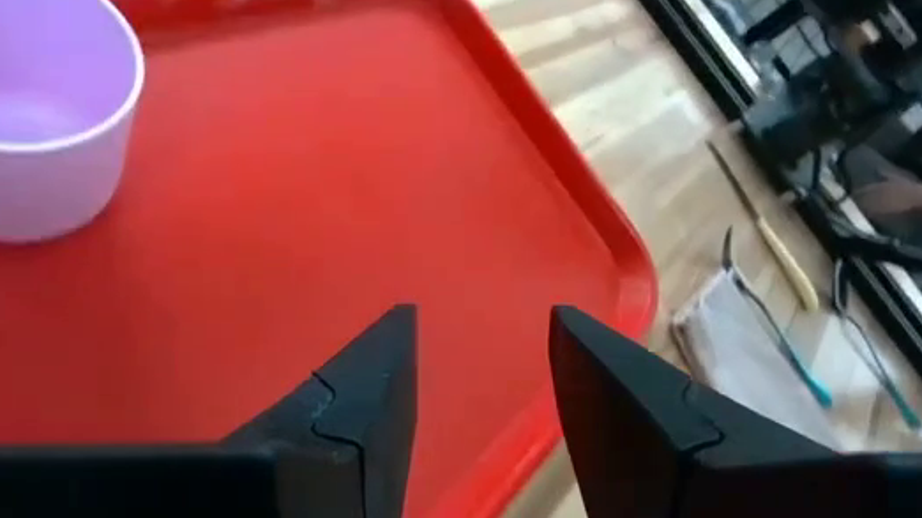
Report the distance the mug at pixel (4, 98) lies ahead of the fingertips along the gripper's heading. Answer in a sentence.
To be level with the mug at pixel (4, 98), the gripper must still advance 16.4 centimetres.
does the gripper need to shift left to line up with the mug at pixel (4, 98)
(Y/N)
Y.
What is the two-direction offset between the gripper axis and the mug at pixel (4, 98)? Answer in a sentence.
To center the mug at pixel (4, 98) on the tool axis, the gripper moves 20.7 centimetres to the left and 2.7 centimetres up.
